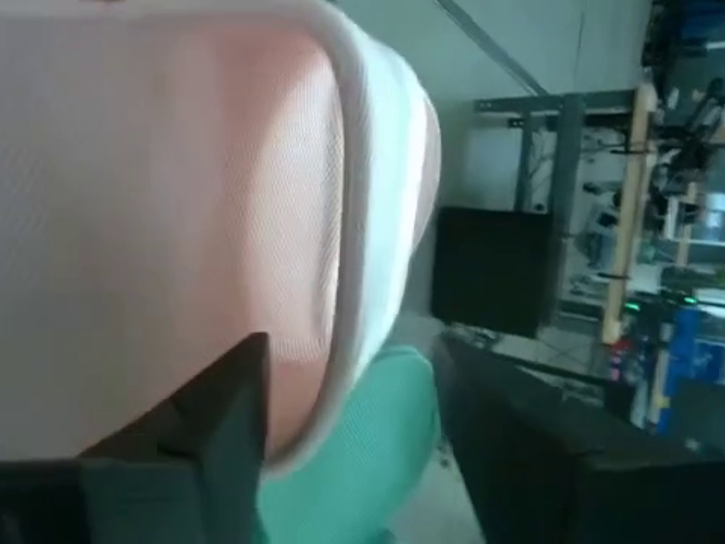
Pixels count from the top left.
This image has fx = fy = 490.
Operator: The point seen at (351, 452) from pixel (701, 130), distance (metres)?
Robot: 3.06
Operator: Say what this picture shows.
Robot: A blurry close-up shows a pale pinkish, fabric-like item with a thick rounded edge and a teal-green item near dark gripper fingers, with a cluttered workspace in the background.
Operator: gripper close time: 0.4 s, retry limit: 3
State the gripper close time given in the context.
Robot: 0.4 s
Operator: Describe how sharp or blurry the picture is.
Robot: Blurry overall
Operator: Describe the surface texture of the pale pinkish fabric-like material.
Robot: It has a fine, ribbed or woven-looking texture.
